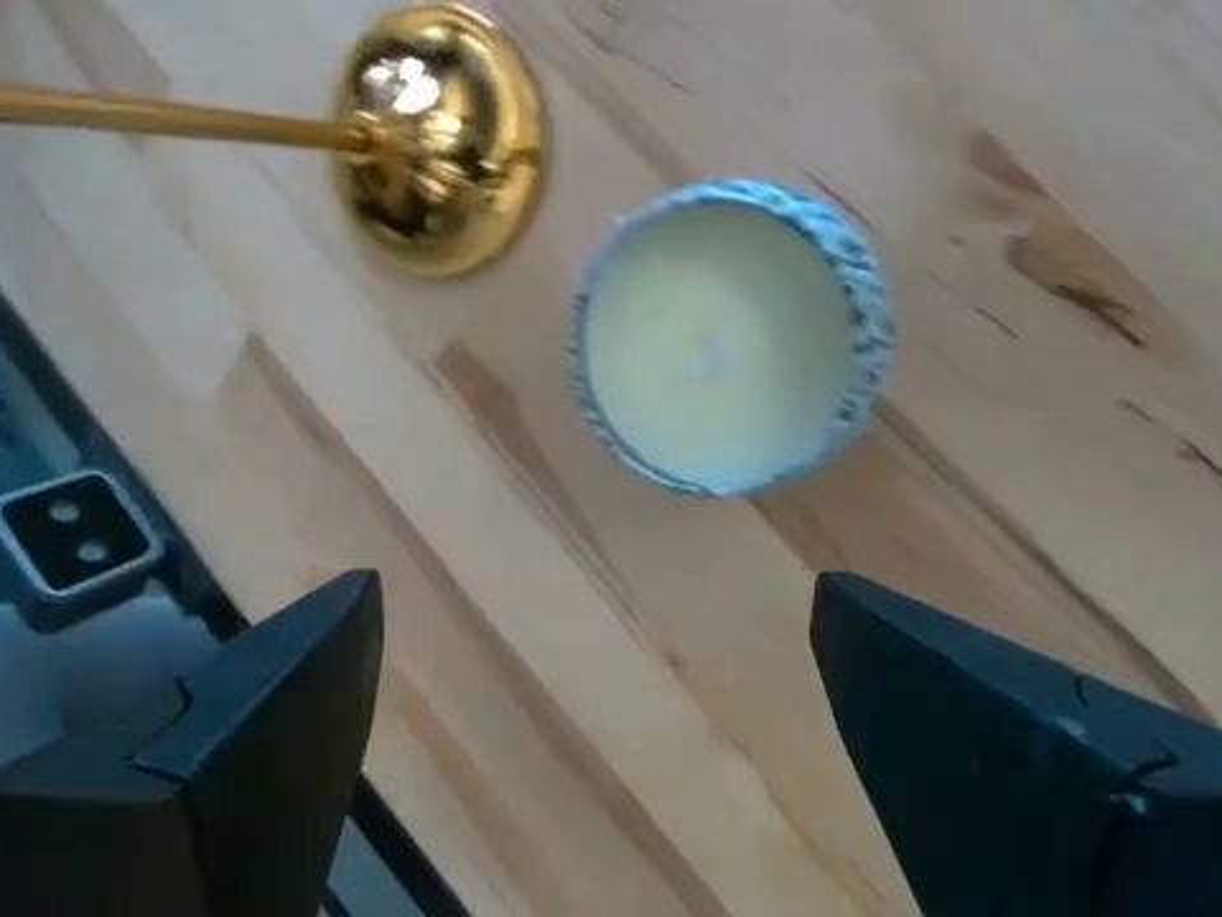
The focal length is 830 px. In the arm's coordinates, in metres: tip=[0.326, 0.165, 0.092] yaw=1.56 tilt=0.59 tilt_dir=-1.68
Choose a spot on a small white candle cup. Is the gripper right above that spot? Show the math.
Small white candle cup: pixel (731, 332)
Spot straight below the gripper: (777, 469)
Offset right in the picture ≈ -0.012 m
Offset up in the picture ≈ 0.025 m
Picture right, in the arm's axes = (cos(yaw), sin(yaw)) = (cos(1.56), sin(1.56)) = (0.011, 1.000)
Picture up, in the arm's axes = (-sin(yaw), cos(yaw)) = (-1.000, 0.011)
Move = offset right × picture right + offset up × picture up = -0.012 × (0.011, 1.000) + 0.025 × (-1.000, 0.011) = (-0.025, -0.012) m
Goal = tip + move = (0.326, 0.165) + (-0.025, -0.012) = (0.301, 0.153) m
Length of the move = √((-0.025)² + (-0.012)²) = 0.028 m
Lined up (within 0.02 m)? 0.028 ≥ 0.02, so no
